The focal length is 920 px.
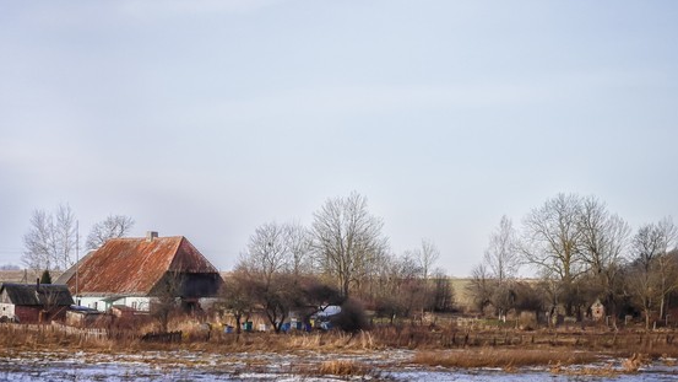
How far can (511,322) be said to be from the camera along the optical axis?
6414 cm

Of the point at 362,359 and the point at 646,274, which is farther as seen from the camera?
the point at 646,274

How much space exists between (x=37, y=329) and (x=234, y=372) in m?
16.6

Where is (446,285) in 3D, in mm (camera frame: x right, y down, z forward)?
(9123, 7974, 77901)

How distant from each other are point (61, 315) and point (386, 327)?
776 inches

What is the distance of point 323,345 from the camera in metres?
42.0

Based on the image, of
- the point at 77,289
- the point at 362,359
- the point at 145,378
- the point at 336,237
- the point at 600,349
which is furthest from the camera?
the point at 336,237

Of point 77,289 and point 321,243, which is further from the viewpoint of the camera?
point 321,243

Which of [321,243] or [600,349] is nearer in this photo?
[600,349]

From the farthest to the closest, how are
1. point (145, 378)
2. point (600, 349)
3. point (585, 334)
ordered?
point (585, 334), point (600, 349), point (145, 378)

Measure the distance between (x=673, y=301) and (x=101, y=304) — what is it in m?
41.2

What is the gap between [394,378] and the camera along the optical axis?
30299mm

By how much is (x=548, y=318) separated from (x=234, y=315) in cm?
2816

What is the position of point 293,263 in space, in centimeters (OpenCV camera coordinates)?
(-377, 601, 7684)

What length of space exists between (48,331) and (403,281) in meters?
37.8

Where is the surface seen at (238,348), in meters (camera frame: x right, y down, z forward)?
(-4.37, 6.82, 40.35)

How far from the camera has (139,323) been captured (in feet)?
152

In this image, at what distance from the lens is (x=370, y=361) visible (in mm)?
36285

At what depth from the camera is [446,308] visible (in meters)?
75.8

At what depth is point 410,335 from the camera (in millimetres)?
45995

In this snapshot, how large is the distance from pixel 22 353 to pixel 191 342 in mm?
8211

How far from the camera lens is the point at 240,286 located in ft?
151

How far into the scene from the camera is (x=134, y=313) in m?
53.0
